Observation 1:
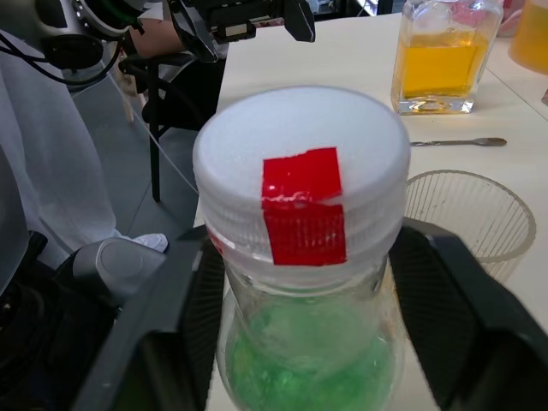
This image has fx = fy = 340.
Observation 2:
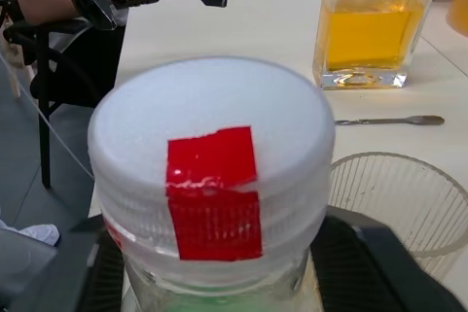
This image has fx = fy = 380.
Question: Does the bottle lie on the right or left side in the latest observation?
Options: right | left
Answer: right

